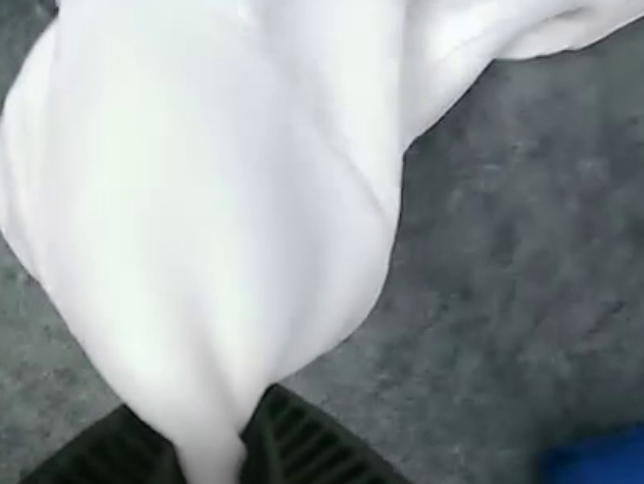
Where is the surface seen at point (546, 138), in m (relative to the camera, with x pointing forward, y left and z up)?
(0.248, -0.074, 0.034)

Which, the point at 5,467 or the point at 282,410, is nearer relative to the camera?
the point at 282,410

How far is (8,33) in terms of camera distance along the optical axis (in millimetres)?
206

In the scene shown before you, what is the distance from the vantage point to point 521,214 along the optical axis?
0.823 feet

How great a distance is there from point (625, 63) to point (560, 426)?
12.8 cm

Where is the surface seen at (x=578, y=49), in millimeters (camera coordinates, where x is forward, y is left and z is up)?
(243, -82, 62)

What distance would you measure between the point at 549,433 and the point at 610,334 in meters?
0.042

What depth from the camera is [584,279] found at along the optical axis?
26.0 centimetres

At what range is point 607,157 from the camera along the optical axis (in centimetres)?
25.4

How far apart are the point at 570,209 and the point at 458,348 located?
60 millimetres

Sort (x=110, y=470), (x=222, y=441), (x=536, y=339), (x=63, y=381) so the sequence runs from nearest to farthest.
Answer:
1. (x=110, y=470)
2. (x=222, y=441)
3. (x=63, y=381)
4. (x=536, y=339)

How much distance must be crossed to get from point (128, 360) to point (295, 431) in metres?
0.031

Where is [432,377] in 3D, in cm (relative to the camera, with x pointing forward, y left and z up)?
(25.5, -3.9, -4.7)

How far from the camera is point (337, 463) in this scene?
4.11 inches

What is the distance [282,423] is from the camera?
11.5 cm

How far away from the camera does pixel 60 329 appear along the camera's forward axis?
0.225 m

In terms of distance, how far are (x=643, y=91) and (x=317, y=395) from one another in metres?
0.149

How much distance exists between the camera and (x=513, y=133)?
0.245 metres

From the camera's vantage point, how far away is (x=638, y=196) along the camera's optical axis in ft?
0.848

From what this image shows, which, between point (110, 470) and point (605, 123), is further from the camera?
point (605, 123)

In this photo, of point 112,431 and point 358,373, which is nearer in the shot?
point 112,431

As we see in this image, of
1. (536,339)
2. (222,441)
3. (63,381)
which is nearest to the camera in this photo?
(222,441)

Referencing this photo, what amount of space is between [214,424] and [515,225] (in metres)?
0.159
